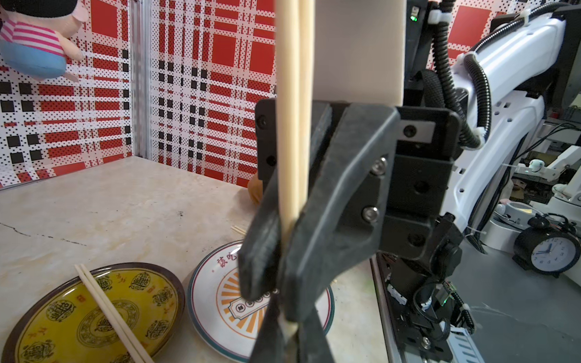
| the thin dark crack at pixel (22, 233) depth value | 34.9 centimeters |
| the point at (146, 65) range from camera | 67.7 centimeters |
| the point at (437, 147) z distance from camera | 11.2 centimeters |
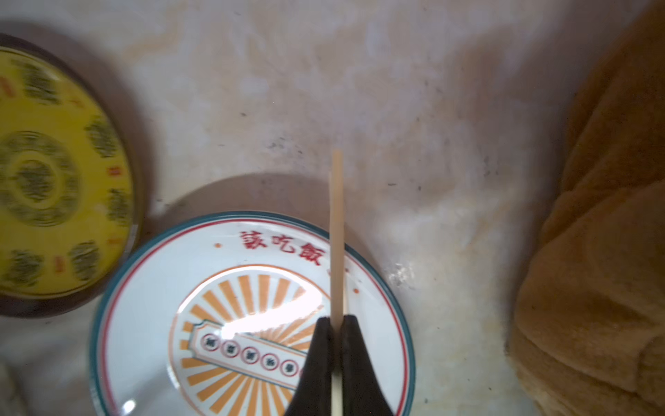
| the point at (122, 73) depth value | 14.4 centimeters |
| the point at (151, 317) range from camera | 15.8 centimeters |
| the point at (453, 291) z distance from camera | 16.6 centimeters |
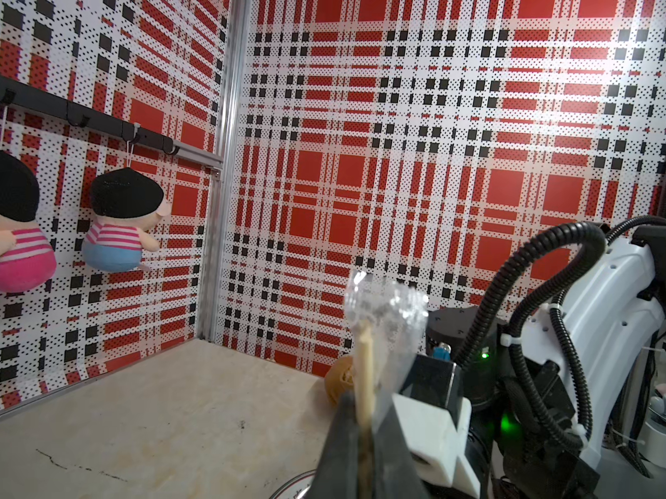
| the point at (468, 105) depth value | 60.1 centimeters |
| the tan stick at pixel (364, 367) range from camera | 7.0 centimeters |
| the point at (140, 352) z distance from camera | 70.0 centimeters |
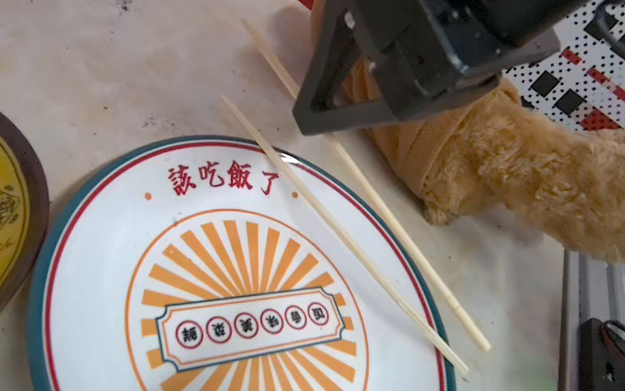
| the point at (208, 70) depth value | 32.9 centimeters |
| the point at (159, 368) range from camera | 17.8 centimeters |
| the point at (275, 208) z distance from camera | 26.3 centimeters |
